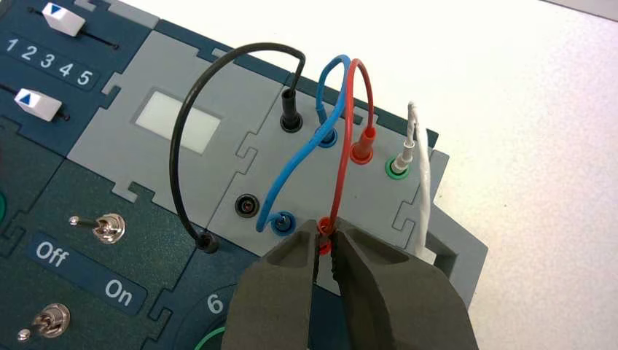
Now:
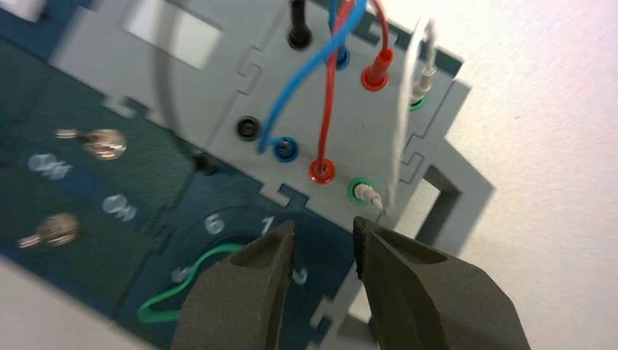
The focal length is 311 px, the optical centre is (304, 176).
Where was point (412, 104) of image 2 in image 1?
[398, 174]
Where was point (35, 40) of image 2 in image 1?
[51, 136]
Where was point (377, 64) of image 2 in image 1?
[363, 140]
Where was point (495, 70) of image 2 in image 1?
[470, 136]
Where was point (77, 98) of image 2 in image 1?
[85, 185]
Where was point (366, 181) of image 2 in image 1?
hidden
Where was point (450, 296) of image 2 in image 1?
on the gripper
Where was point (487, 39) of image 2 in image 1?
[457, 111]
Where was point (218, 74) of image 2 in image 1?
[218, 157]
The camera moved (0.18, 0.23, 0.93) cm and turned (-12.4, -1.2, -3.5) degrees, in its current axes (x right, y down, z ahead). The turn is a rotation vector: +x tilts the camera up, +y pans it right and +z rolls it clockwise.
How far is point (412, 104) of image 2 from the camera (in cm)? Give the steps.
Same point in image 1: (398, 174)
Lens distortion: small
Corrected for the turn = (398, 174) rotated by (12.4, 1.2, 3.5) degrees = (410, 112)
Shift in y = 112 − 104 = 8 px, too small to triangulate
Estimated depth ≈ 16.8 cm
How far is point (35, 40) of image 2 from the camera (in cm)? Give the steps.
Same point in image 1: (51, 136)
Lens distortion: small
Corrected for the turn = (51, 136) rotated by (12.4, 1.2, 3.5) degrees = (52, 50)
Shift in x = 52 − 35 = 17 px
Pixels from centre = 52 − 304 = -252 px
Depth = (focal length × move right − pixels from centre × move ahead) / shift = (311 × 0.18 − (-252) × 0.93) / 17 = (55.98 − (-234.36)) / 17 = 290.34 / 17 = 17.1 cm
